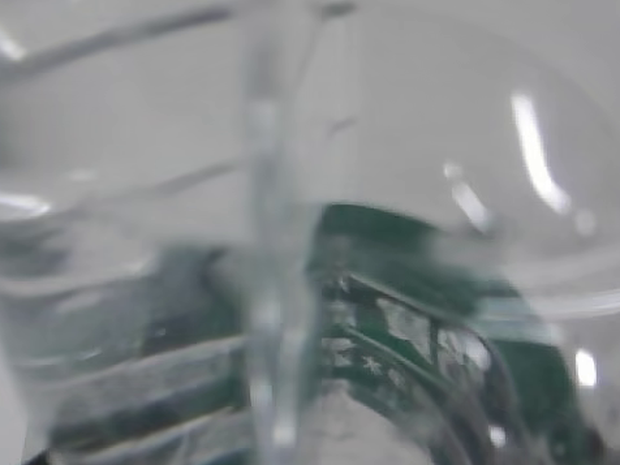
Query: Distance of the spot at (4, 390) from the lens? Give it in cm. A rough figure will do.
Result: 41 cm
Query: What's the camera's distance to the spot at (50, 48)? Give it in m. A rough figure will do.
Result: 0.32 m
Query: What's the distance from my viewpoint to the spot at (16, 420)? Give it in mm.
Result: 426 mm
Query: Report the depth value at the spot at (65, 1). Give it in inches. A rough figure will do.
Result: 13 in
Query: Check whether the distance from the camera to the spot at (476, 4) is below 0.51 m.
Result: yes
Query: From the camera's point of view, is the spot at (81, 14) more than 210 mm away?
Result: yes
